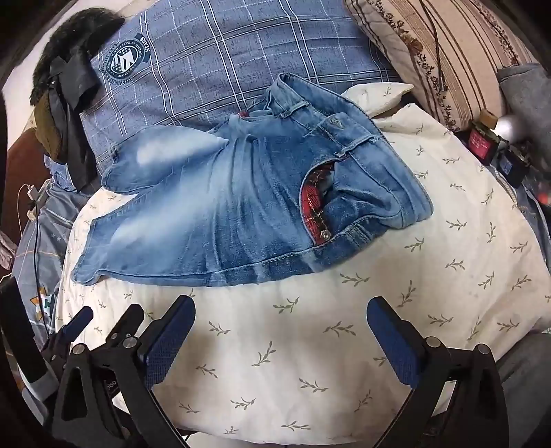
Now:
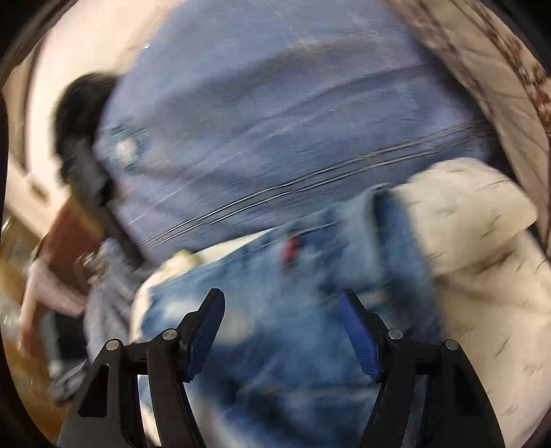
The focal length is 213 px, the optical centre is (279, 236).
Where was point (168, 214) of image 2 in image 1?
[145, 115]
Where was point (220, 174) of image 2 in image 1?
[208, 80]
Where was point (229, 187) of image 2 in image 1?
[211, 90]
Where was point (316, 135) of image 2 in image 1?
[283, 62]
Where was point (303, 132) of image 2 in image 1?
[275, 59]
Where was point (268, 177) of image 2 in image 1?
[244, 84]
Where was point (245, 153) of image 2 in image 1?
[233, 67]
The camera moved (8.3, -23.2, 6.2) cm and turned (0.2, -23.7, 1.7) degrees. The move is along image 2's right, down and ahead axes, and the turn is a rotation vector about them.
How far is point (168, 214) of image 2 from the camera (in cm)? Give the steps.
In image 1: (145, 115)
Lens distortion: too large to triangulate
Depth by eye ≈ 42.1 cm
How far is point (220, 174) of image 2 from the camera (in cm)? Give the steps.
In image 1: (208, 80)
Lens distortion: too large to triangulate
Depth by eye ≈ 31.8 cm
